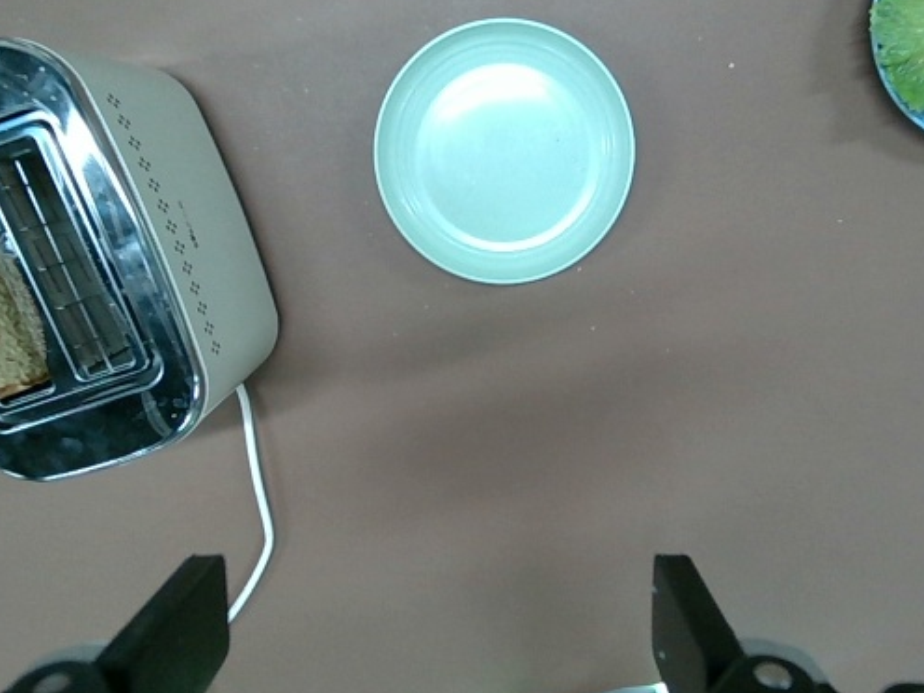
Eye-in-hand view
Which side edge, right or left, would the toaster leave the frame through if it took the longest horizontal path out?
Right.
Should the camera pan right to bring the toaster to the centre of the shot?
No.
